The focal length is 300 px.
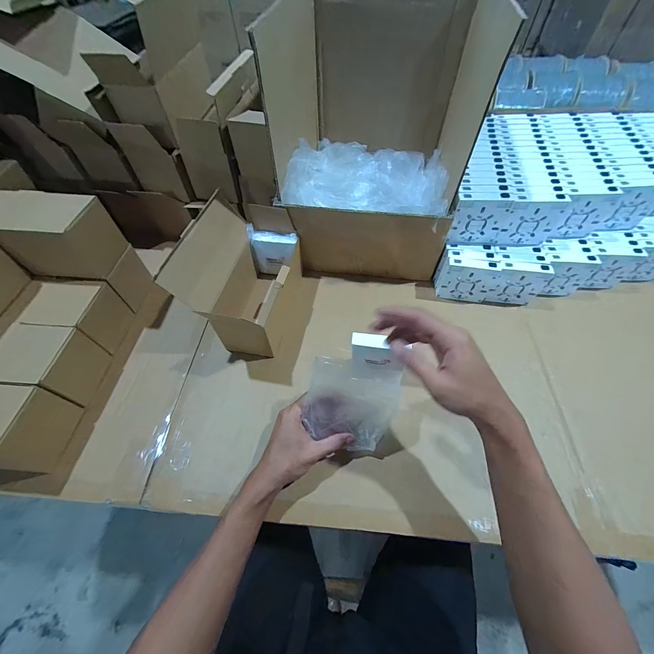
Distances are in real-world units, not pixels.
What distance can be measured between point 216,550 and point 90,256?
46.7 centimetres

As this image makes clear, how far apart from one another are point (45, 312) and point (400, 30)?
0.769 metres

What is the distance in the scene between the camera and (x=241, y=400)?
1.556ft

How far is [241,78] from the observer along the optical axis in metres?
0.508

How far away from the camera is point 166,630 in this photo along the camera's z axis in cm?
29.2

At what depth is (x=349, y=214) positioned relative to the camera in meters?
0.507

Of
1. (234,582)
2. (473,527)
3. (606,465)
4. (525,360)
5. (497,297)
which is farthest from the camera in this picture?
(497,297)

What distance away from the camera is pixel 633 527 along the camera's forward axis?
1.200 ft

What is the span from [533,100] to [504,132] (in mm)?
2129

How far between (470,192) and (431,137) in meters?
0.244

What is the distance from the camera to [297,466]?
0.367 m

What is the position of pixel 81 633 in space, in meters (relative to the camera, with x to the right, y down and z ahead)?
(-0.710, 0.889, 0.860)

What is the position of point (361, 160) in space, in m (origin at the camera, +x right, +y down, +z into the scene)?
(0.071, -0.342, 0.611)

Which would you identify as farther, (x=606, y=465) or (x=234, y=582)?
(x=606, y=465)

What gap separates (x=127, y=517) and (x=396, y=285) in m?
1.075

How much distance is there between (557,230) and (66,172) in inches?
36.74

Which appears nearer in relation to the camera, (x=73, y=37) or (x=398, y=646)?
(x=398, y=646)

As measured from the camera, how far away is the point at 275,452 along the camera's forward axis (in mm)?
373

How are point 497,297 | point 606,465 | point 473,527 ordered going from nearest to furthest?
point 473,527
point 606,465
point 497,297

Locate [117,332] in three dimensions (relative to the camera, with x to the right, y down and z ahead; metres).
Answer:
(-0.369, 0.010, 0.522)

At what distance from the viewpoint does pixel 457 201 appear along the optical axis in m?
0.482

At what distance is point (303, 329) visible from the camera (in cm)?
55.0

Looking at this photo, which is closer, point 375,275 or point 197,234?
point 197,234
